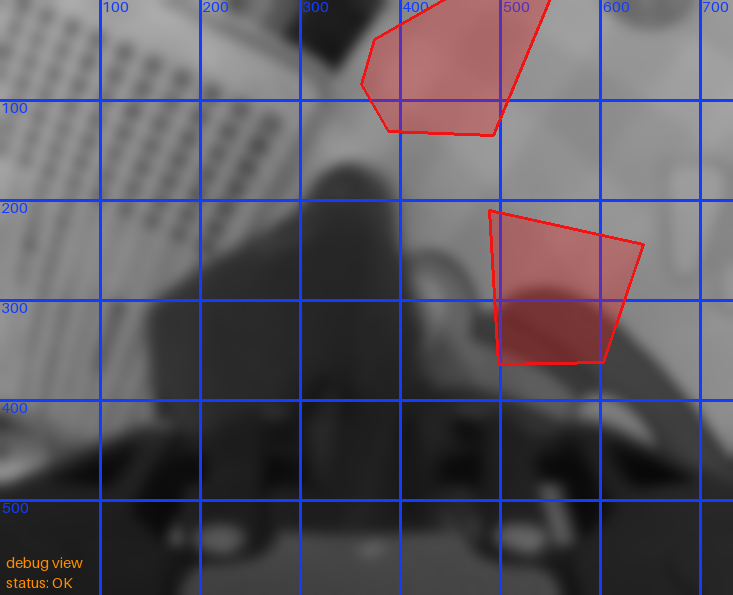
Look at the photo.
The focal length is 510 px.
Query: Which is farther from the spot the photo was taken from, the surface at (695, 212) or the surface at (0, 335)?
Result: surface at (0, 335)
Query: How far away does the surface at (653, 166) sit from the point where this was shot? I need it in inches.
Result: 4.7
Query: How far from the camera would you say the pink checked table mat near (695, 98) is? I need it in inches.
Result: 4.3
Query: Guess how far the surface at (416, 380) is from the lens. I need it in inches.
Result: 6.1
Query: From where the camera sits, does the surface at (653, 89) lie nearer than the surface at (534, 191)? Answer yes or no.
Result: yes
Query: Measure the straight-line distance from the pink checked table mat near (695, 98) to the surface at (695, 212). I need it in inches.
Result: 1.3
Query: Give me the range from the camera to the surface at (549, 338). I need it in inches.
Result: 5.4
